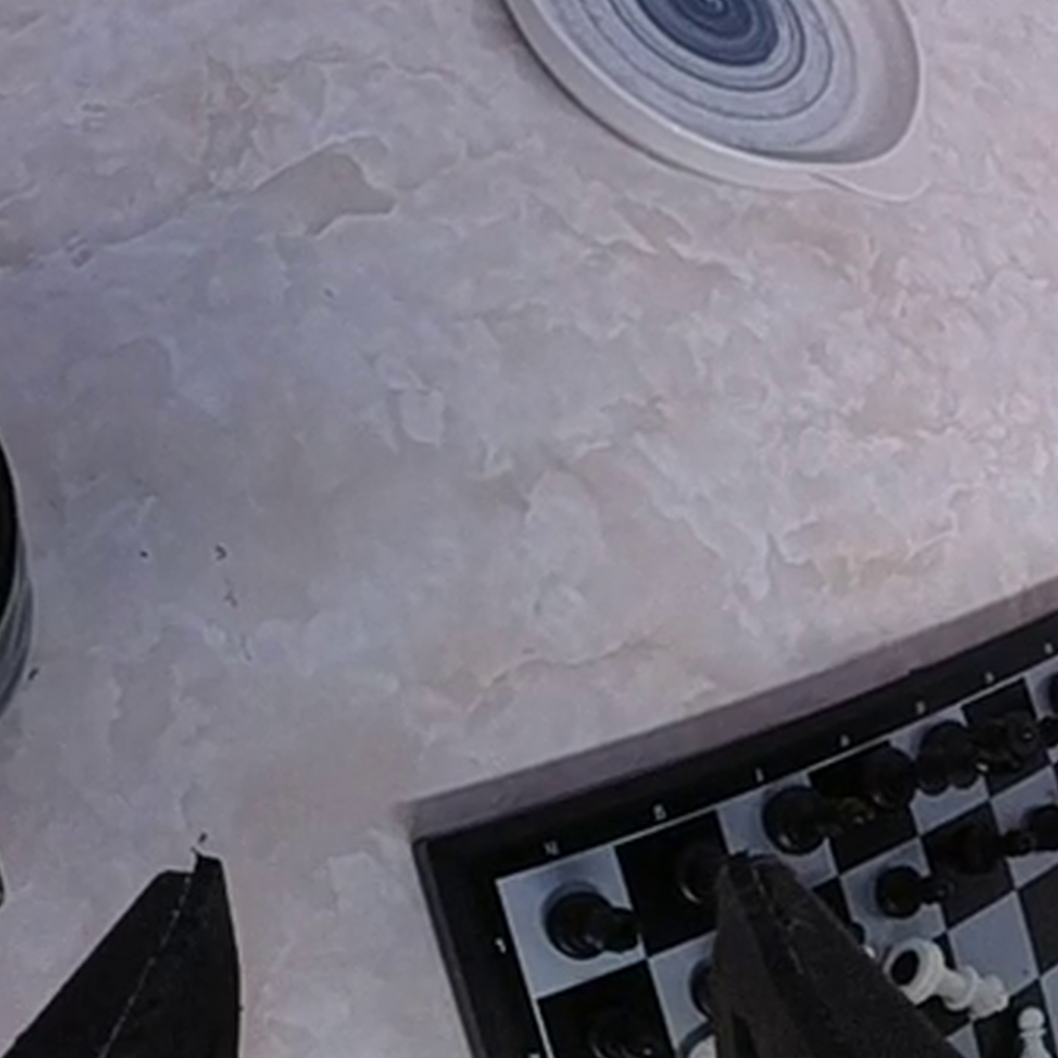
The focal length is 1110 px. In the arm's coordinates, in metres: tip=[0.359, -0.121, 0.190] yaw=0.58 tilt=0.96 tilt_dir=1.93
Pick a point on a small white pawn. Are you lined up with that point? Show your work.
Small white pawn: pixel (990, 996)
Spot straight below the gripper: (252, 899)
Offset right in the picture ≈ 0.205 m
Offset up in the picture ≈ -0.043 m
Picture right, in the arm's axes = (cos(yaw), sin(yaw)) = (cos(0.58), sin(0.58)) = (0.836, 0.548)
Picture up, in the arm's axes = (-sin(yaw), cos(yaw)) = (-0.548, 0.836)
Move = offset right × picture right + offset up × picture up = 0.205 × (0.836, 0.548) + (-0.043) × (-0.548, 0.836) = (0.195, 0.076) m
New position = tip + move = (0.359, -0.121) + (0.195, 0.076) = (0.554, -0.045) m
Distance to move = √(0.195² + 0.076²) = 0.209 m
Lined up (within 0.02 m)? 0.209 ≥ 0.02, so no
